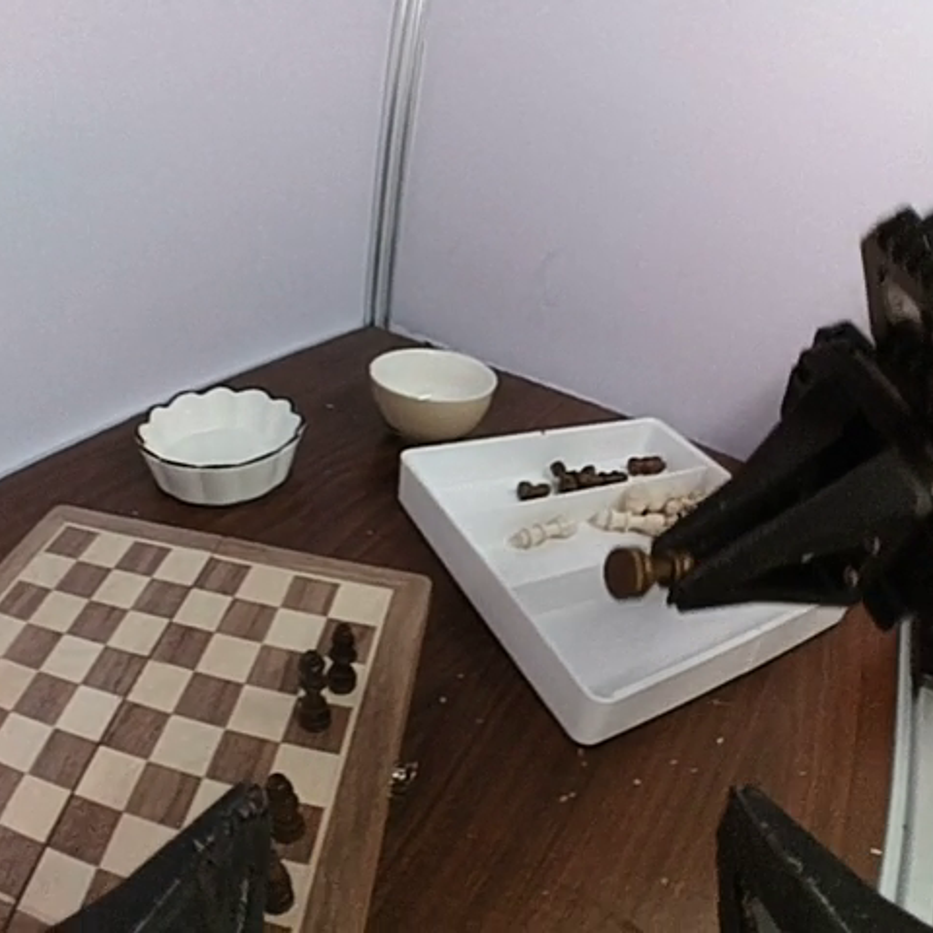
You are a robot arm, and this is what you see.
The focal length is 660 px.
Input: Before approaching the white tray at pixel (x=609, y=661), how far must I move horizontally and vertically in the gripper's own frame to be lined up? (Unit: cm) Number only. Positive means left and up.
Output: [-7.1, -18.0]
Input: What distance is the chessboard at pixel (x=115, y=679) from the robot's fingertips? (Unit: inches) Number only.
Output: 11.5
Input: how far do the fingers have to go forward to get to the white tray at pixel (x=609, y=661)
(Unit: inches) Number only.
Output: 10.1
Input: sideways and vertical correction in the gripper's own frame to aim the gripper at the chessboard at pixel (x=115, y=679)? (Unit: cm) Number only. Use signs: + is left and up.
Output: [20.3, -13.1]
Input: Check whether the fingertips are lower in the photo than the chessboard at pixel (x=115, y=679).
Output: yes
